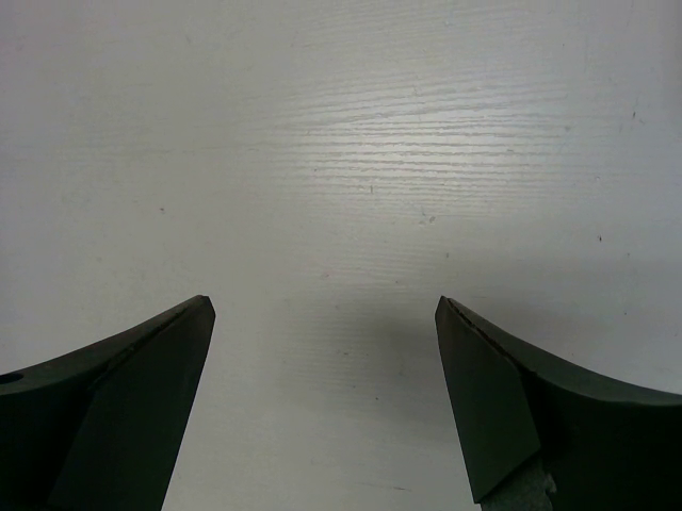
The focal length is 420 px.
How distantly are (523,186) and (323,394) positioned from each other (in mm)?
181

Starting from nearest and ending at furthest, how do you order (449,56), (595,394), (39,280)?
(595,394), (449,56), (39,280)

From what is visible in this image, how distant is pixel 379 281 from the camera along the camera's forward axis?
0.856ft

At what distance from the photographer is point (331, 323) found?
273mm

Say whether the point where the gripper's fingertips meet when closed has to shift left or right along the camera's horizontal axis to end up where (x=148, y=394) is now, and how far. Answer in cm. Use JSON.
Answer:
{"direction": "left", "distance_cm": 4.1}

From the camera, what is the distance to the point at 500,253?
0.240 meters

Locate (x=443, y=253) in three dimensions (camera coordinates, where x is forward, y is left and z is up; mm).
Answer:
(249, -61, 5)

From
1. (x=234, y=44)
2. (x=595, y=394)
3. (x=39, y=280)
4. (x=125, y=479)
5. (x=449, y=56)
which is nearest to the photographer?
(x=595, y=394)

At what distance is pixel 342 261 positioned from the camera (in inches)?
10.47

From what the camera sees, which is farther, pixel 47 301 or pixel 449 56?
pixel 47 301

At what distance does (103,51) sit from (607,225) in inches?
13.65

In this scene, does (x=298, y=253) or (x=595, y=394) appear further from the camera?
(x=298, y=253)

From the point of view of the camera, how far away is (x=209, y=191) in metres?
0.285

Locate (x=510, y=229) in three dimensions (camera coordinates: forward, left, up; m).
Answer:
(0.237, -0.097, 0.019)

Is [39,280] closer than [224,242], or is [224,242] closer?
[224,242]

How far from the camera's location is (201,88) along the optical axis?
10.91 inches

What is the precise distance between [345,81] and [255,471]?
275 mm

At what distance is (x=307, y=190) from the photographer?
266 millimetres

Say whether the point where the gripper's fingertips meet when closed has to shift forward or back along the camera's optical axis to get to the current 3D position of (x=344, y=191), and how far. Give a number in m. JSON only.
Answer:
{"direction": "forward", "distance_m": 0.111}

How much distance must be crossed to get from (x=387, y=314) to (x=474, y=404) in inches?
5.98

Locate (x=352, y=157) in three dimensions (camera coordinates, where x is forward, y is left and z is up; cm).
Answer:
(25.6, -0.7, 6.4)

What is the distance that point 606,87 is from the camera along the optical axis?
0.216 m

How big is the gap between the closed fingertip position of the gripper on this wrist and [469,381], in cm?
5.7

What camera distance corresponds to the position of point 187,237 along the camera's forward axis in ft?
0.964

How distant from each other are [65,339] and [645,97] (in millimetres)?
426

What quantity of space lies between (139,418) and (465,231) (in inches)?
7.77

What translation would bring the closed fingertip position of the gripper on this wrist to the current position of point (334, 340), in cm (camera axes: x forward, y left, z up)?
(12.4, -0.2, -3.5)
